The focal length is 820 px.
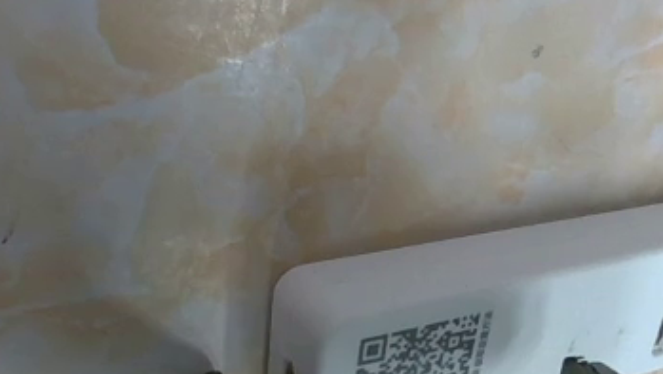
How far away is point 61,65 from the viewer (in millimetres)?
116

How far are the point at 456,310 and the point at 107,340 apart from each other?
5.9 cm

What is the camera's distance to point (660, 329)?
17.8 cm

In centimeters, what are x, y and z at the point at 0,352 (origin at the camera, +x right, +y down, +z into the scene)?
(-5.0, 2.6, 12.8)

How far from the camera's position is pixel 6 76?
0.373 ft

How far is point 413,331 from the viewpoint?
138 mm

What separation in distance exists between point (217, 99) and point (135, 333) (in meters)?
0.041

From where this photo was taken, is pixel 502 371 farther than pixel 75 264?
Yes

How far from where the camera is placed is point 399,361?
139 millimetres

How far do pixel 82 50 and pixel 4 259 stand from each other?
33mm

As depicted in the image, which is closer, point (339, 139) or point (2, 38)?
point (2, 38)

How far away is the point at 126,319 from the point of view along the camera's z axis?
0.136 metres

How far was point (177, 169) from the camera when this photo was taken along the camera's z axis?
130 millimetres

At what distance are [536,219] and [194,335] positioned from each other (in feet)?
0.253

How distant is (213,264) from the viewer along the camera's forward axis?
0.459 feet

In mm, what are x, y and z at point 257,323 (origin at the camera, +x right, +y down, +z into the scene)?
(-13, 25, 149)

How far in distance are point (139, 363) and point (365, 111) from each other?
0.190ft

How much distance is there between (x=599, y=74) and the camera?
0.166 m

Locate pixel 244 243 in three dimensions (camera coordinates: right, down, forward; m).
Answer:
(-0.015, 0.010, 0.141)

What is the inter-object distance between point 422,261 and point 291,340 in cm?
2.8
